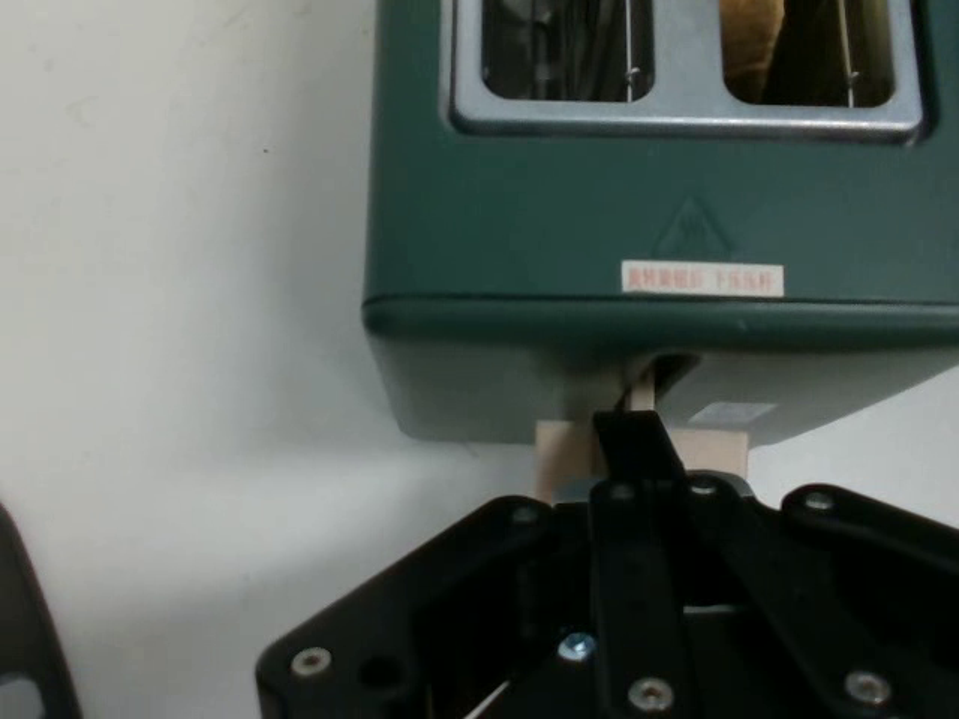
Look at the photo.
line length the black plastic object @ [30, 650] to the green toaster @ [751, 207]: 25.0 cm.
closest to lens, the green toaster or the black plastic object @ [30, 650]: The green toaster.
